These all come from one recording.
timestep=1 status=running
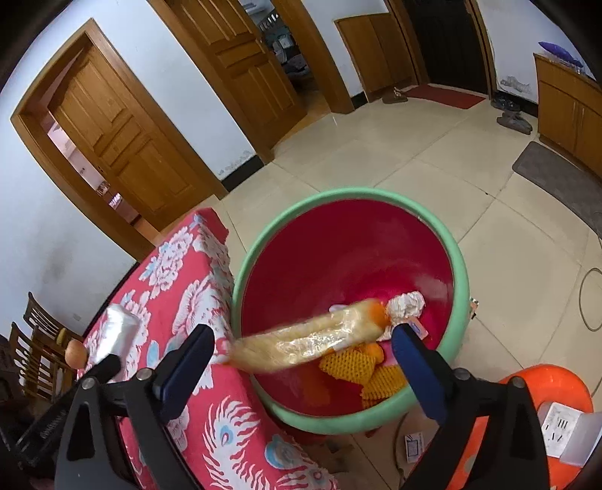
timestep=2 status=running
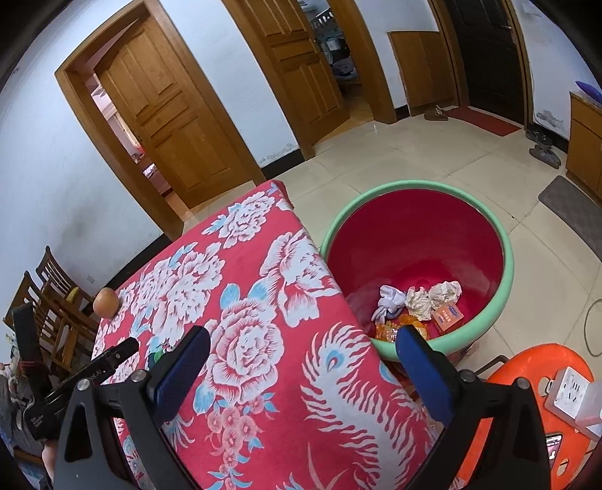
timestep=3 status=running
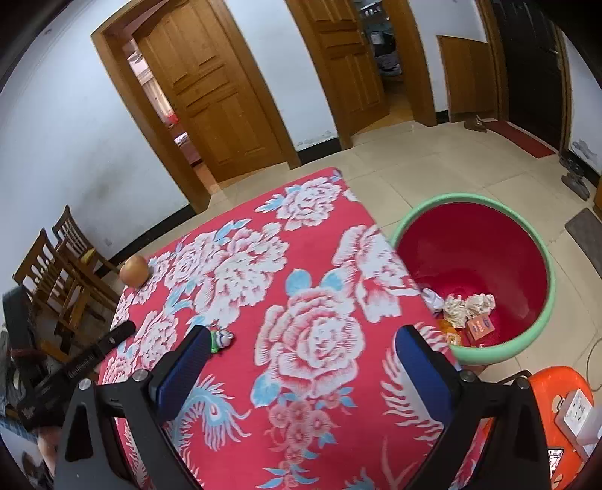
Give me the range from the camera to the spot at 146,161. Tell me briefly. It's roughly 139.3 centimeters from the lens.
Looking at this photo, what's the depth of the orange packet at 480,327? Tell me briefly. About 32.6 centimeters.
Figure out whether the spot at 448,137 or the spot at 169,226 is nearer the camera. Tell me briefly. Closer: the spot at 448,137
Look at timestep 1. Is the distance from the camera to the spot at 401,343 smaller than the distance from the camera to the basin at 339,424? Yes
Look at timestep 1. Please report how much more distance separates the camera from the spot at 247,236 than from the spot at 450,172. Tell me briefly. The spot at 247,236 is farther by 37.9 centimeters.
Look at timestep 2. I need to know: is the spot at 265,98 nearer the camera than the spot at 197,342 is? No
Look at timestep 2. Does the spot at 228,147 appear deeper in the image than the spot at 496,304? Yes
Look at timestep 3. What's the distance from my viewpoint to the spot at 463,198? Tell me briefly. The camera is 27.7 centimeters from the spot at 463,198.
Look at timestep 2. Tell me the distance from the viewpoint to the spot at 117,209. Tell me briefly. Close to 142.0 centimeters.
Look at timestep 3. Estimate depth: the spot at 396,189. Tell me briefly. 117.0 centimeters.
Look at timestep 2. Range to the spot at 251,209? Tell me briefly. Estimated at 39.1 centimeters.
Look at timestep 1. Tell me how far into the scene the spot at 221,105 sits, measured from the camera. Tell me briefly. Its depth is about 127.0 centimeters.
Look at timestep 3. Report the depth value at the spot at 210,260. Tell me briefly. Somewhere near 36.2 centimeters.
